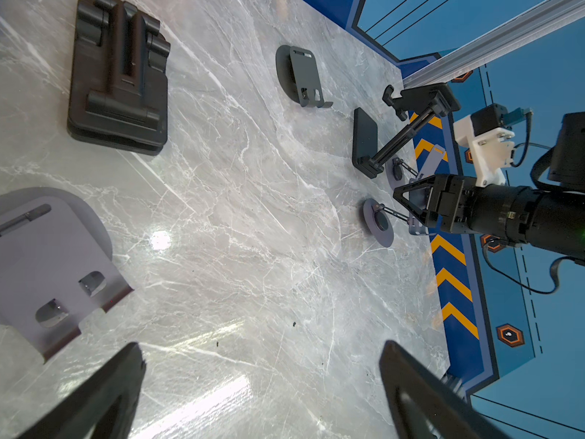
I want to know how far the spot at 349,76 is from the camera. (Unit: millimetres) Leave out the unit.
478

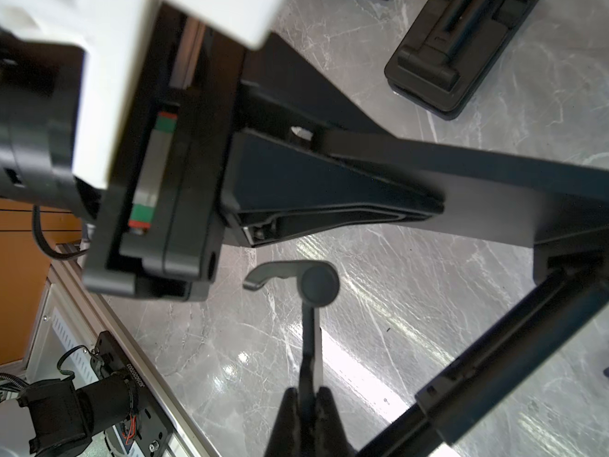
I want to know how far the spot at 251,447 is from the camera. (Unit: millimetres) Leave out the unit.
362

